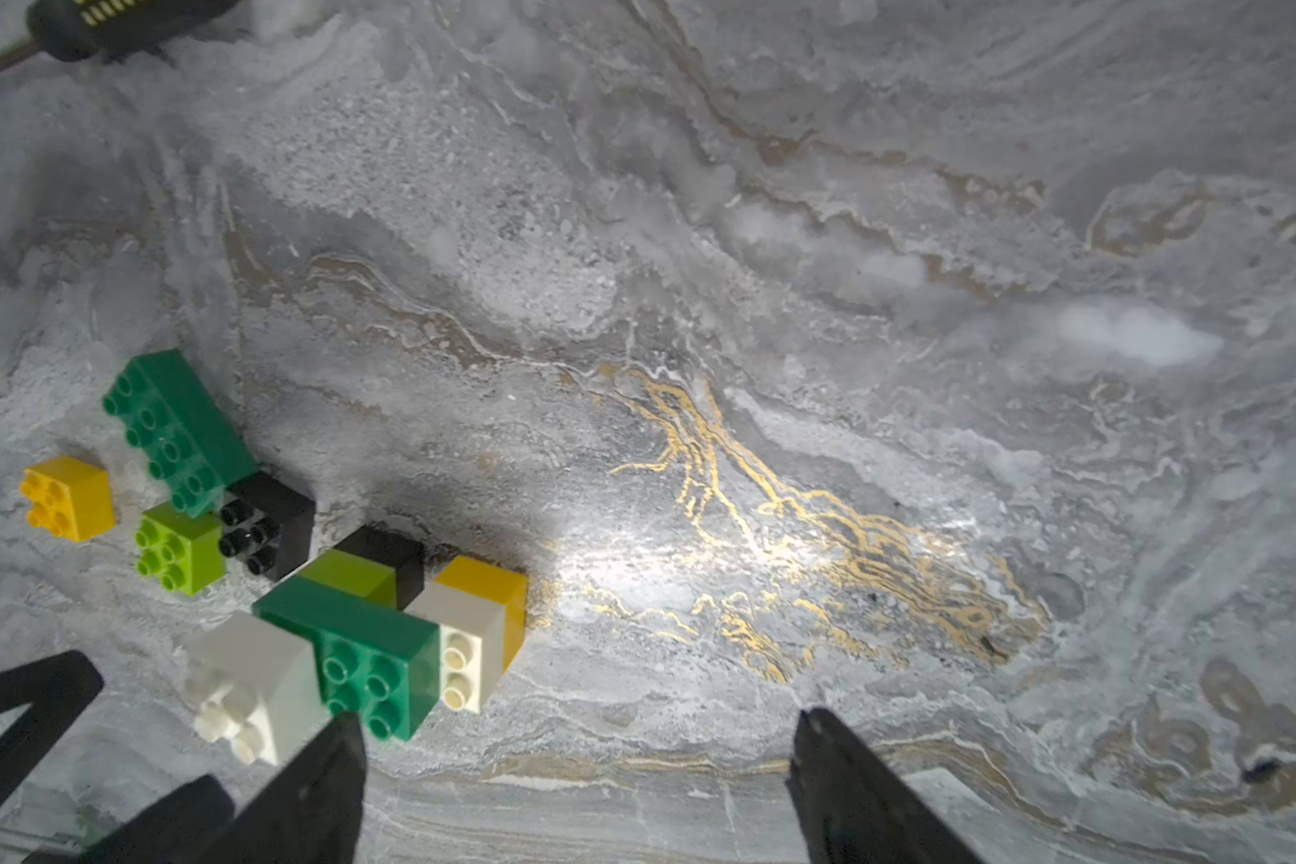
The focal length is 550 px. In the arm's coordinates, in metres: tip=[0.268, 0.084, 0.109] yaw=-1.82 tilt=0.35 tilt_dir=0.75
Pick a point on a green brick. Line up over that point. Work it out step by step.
Green brick: pixel (196, 451)
Where the gripper would land: (679, 507)
Error right in the picture ~ -0.207 m
Error up in the picture ~ 0.002 m
Picture right, in the arm's axes = (cos(yaw), sin(yaw)) = (cos(-1.82), sin(-1.82)) = (-0.247, -0.969)
Picture up, in the arm's axes = (-sin(yaw), cos(yaw)) = (0.969, -0.247)
Move = error right * picture right + error up * picture up = -0.207 * (-0.247, -0.969) + 0.002 * (0.969, -0.247) = (0.053, 0.200) m
Goal = tip + move = (0.268, 0.084) + (0.053, 0.200) = (0.321, 0.284) m
Length of the move = sqrt(0.053**2 + 0.200**2) = 0.207 m
Lined up to begin with (within 0.02 m)? 0.207 >= 0.02, so no
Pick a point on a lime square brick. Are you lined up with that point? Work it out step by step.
Lime square brick: pixel (180, 543)
Where the gripper would land: (679, 507)
Error right in the picture ~ -0.231 m
Error up in the picture ~ -0.043 m
Picture right, in the arm's axes = (cos(yaw), sin(yaw)) = (cos(-1.82), sin(-1.82)) = (-0.247, -0.969)
Picture up, in the arm's axes = (-sin(yaw), cos(yaw)) = (0.969, -0.247)
Move = error right * picture right + error up * picture up = -0.231 * (-0.247, -0.969) + (-0.043) * (0.969, -0.247) = (0.015, 0.234) m
Goal = tip + move = (0.268, 0.084) + (0.015, 0.234) = (0.283, 0.318) m
Length of the move = sqrt(0.015**2 + 0.234**2) = 0.234 m
Lined up (within 0.02 m)? 0.234 >= 0.02, so no
